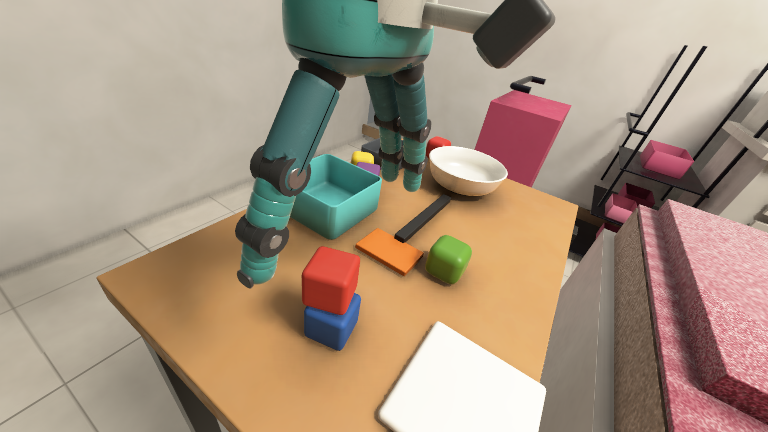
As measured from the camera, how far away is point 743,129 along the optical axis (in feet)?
4.05

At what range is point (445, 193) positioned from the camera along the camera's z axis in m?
0.55

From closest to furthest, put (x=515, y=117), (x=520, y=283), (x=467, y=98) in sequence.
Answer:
(x=520, y=283) < (x=515, y=117) < (x=467, y=98)

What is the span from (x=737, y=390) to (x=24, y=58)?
179.8 cm

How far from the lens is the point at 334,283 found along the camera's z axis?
23.9cm

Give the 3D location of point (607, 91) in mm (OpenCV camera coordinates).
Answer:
(1206, -672, 1650)

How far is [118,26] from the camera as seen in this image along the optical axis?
3.567ft

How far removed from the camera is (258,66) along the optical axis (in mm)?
1595

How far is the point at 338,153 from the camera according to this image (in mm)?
2372

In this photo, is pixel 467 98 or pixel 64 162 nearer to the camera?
pixel 64 162

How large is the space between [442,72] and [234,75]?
130.5 centimetres

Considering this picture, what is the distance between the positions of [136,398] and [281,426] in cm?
96.5

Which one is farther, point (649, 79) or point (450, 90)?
point (450, 90)

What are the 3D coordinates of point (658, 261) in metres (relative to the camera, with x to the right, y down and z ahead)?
(0.586, 0.097, 0.653)

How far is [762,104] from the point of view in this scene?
1.24m

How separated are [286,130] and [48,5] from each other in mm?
1409

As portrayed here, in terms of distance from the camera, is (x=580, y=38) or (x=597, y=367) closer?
(x=597, y=367)

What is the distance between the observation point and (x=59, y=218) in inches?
46.38

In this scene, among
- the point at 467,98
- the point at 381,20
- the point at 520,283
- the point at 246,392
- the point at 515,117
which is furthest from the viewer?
the point at 467,98

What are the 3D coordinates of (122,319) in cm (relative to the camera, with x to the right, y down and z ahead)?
(-89.3, 35.3, 104.4)

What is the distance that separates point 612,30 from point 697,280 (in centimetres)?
156.7

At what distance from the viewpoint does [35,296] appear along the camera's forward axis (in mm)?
1065

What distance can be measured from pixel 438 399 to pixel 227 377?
0.17 metres
